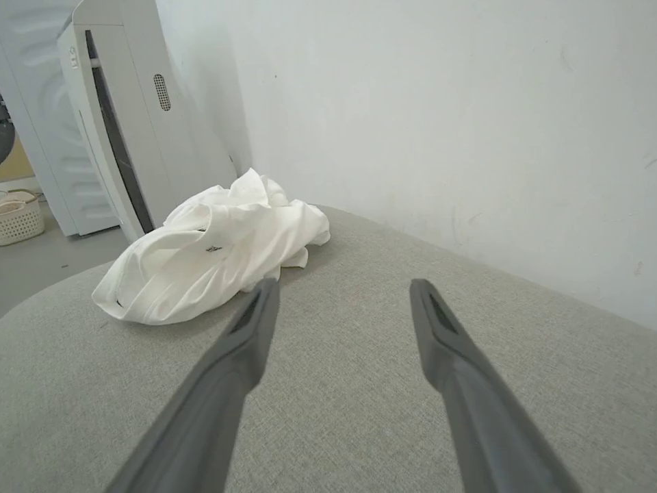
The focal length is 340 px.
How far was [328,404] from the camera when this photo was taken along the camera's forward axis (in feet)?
0.742

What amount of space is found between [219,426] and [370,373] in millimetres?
195

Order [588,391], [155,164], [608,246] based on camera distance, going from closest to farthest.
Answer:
[588,391] < [608,246] < [155,164]

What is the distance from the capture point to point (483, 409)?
6.3 centimetres

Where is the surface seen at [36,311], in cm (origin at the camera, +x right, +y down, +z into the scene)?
(-31.3, 7.0, 36.8)

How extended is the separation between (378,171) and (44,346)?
22.37 inches

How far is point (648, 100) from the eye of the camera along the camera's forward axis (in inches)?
12.91

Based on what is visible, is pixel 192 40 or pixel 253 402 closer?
pixel 253 402

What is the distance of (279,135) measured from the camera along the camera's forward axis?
2.990ft

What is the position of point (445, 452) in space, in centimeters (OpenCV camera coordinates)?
(6.9, 12.1, 19.3)

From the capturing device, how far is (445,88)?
0.505 m

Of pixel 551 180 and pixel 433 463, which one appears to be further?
pixel 551 180

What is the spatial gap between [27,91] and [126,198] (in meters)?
0.732

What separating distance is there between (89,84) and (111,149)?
0.151 meters

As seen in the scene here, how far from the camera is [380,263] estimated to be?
0.398 metres

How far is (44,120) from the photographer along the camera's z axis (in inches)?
50.48

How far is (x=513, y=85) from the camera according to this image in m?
0.428

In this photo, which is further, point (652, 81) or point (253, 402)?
point (652, 81)

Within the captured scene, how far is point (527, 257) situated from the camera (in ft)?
1.631

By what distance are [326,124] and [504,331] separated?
23.71 inches

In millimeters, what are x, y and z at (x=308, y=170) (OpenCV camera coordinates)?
(-52, -195, 867)

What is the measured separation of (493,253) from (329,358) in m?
0.396

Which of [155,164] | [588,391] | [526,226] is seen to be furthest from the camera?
[155,164]
